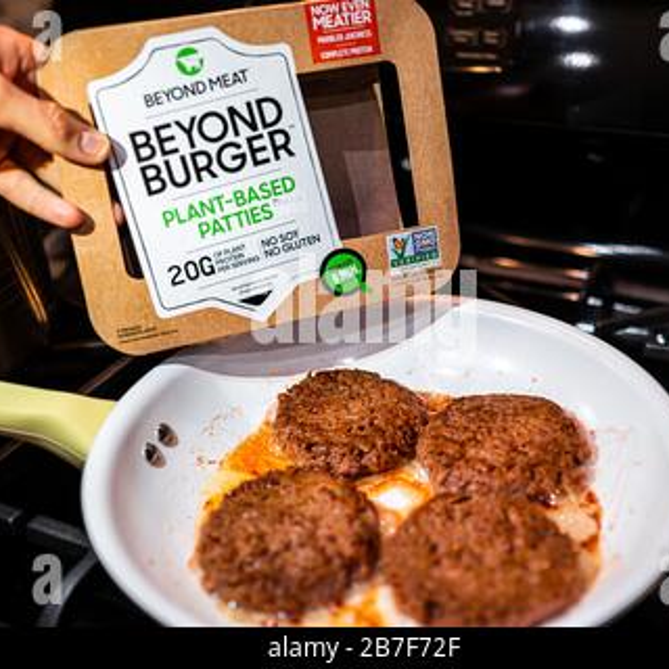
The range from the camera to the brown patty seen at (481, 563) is 649 millimeters.
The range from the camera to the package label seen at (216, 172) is 738 millimeters.
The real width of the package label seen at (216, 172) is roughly 106 millimeters.
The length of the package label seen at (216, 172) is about 156 millimeters.
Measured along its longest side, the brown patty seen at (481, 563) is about 94 millimeters.
